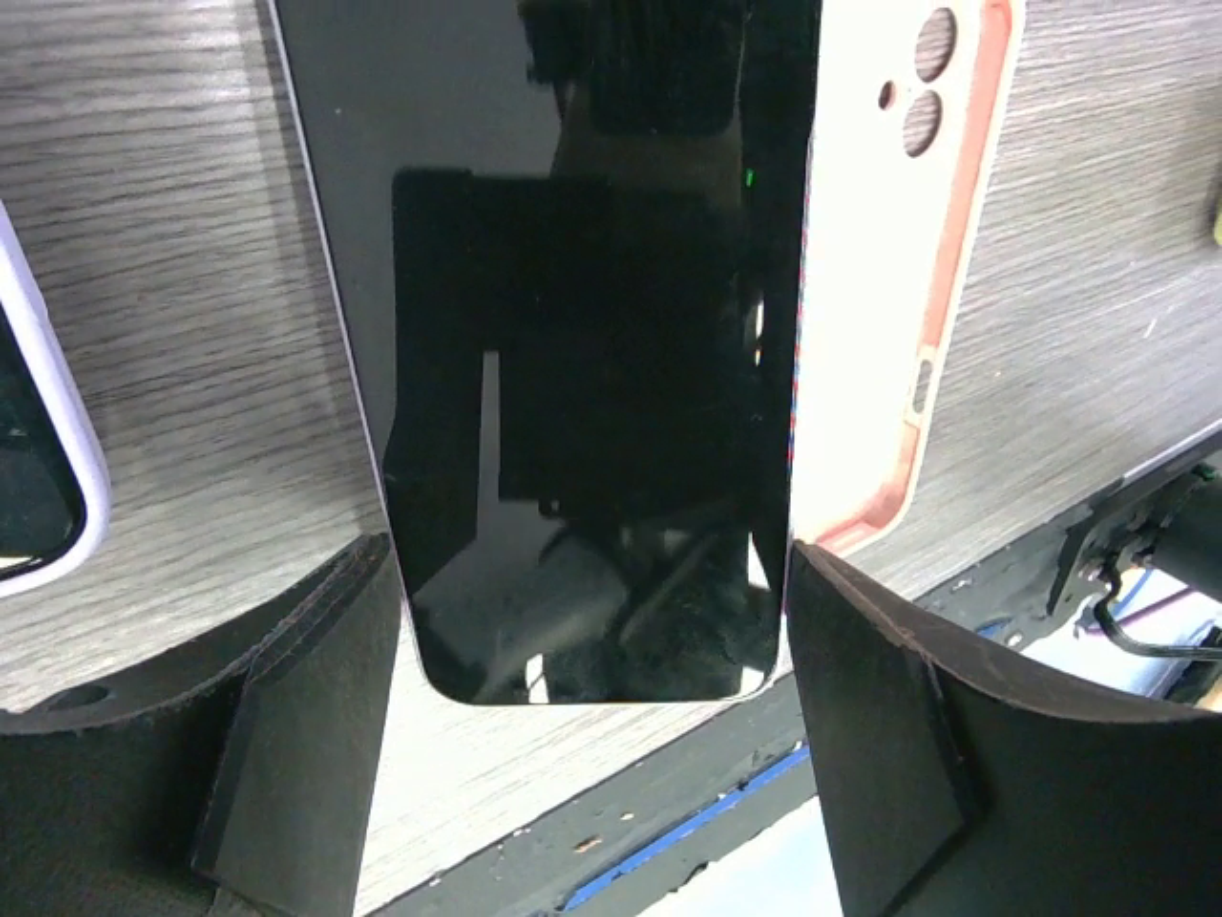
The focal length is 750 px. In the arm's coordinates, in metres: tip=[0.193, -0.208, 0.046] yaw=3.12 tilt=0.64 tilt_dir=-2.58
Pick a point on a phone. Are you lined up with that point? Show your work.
Phone: at (52, 467)
Where the gripper would land if lowered straight down: (596, 554)
Offset right in the picture ~ -0.081 m
Offset up in the picture ~ 0.035 m
Picture right, in the arm's axes = (cos(yaw), sin(yaw)) = (cos(3.12), sin(3.12)) = (-1.000, 0.022)
Picture up, in the arm's axes = (-sin(yaw), cos(yaw)) = (-0.022, -1.000)
Move = offset right * picture right + offset up * picture up = -0.081 * (-1.000, 0.022) + 0.035 * (-0.022, -1.000) = (0.080, -0.037) m
Goal = tip + move = (0.193, -0.208) + (0.080, -0.037) = (0.273, -0.245) m
Length of the move = sqrt(0.080**2 + (-0.037)**2) = 0.088 m
Lined up (within 0.02 m)? 0.088 >= 0.02, so no
